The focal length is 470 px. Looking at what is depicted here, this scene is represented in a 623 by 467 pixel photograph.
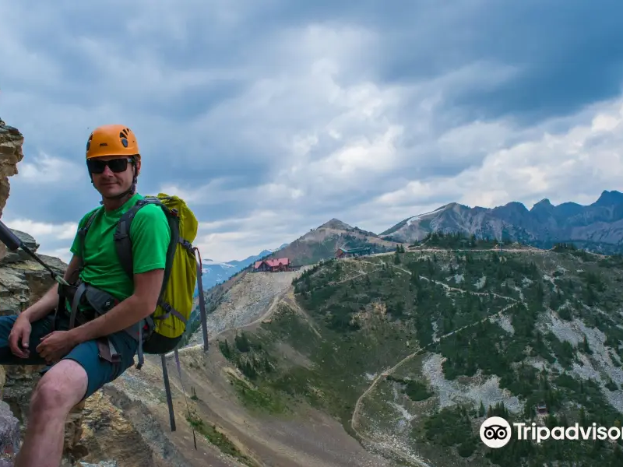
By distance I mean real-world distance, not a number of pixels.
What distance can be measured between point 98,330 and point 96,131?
1.99m

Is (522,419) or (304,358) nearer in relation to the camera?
(522,419)

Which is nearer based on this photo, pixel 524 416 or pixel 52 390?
pixel 52 390

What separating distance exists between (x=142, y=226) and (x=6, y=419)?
9.39ft

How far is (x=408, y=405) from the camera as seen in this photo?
7110 cm

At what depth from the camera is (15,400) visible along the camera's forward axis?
9.53m

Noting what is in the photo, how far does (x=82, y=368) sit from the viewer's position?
3.73m

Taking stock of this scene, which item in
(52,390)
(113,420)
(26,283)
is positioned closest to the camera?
(52,390)

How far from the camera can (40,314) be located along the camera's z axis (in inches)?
181

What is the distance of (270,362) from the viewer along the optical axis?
2807 inches

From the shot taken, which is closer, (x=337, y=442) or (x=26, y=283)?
(x=26, y=283)

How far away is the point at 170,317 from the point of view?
15.3 feet

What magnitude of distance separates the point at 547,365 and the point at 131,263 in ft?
277

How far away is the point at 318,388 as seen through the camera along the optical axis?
71.3 meters

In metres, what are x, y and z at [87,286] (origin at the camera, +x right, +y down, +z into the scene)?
(-2.07, 0.49, 4.33)

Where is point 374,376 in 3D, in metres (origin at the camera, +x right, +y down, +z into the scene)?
(10.70, 24.16, 79.80)

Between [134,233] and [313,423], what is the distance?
61249 millimetres

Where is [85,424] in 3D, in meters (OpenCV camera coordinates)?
(-6.28, 5.30, 12.97)

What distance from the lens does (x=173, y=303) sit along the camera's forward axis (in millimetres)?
4655

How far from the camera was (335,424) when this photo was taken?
62.3 meters

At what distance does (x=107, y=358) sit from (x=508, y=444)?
65.3m

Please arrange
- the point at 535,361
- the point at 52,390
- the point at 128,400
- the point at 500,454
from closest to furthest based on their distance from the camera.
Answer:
1. the point at 52,390
2. the point at 128,400
3. the point at 500,454
4. the point at 535,361

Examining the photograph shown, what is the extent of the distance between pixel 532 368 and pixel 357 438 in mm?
32711
